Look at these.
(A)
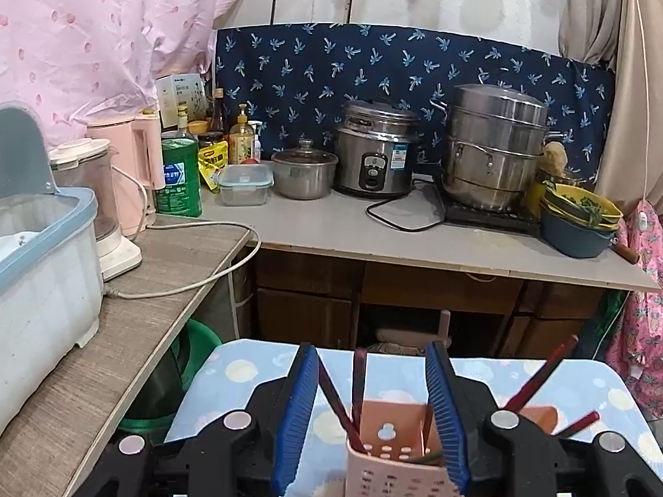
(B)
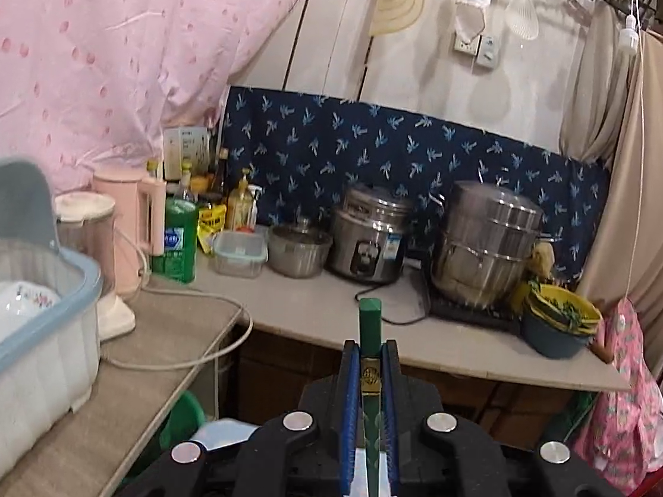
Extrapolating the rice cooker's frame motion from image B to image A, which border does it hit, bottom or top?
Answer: top
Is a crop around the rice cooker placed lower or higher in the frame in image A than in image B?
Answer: higher
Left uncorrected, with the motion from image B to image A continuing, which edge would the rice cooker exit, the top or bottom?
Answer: top
